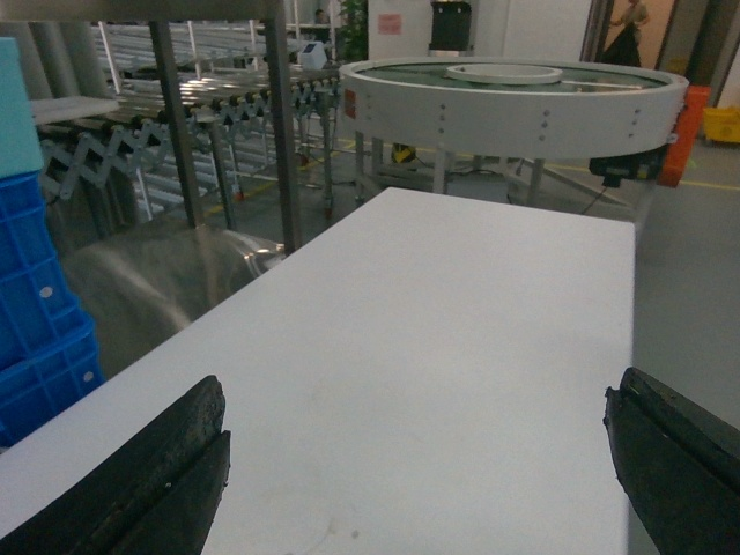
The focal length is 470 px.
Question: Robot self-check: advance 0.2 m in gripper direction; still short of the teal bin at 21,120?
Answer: Yes

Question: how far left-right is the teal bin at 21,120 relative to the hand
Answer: Looks like 0.304 m to the left.

